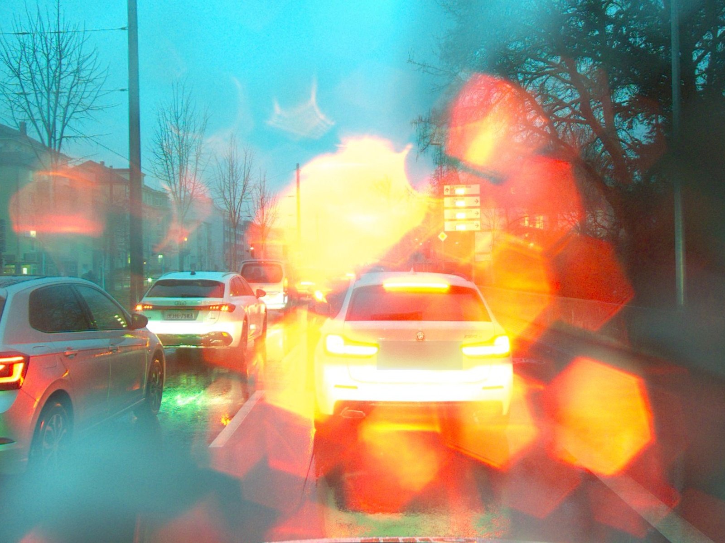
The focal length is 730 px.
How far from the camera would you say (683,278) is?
12150 millimetres

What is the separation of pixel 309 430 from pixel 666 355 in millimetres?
7423

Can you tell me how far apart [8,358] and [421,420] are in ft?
10.2

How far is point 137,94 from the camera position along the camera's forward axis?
19.1 meters

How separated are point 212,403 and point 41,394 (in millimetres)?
7263

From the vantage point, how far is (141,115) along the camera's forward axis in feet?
62.7

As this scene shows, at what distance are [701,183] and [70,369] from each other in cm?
1153

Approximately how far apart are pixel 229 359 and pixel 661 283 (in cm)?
893

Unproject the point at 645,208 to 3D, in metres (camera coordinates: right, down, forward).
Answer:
(5.96, -1.27, 15.29)

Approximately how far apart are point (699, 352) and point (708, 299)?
13.6 ft

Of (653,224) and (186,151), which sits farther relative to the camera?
(186,151)

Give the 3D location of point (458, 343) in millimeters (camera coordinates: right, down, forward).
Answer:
(806, 579, 6122)

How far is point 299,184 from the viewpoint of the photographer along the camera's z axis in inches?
2407

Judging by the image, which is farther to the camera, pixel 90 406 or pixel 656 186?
pixel 656 186

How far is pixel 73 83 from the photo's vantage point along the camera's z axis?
1433 cm

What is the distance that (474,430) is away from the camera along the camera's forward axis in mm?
6043

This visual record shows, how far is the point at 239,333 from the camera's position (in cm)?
1213

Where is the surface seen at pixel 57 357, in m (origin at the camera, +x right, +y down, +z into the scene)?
(-2.10, 0.57, 5.11)

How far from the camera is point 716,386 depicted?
947 cm

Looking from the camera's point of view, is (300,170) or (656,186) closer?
(656,186)

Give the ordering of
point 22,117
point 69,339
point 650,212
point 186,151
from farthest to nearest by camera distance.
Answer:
1. point 186,151
2. point 650,212
3. point 22,117
4. point 69,339

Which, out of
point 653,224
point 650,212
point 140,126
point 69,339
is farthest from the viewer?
point 140,126

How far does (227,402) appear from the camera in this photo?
11948mm
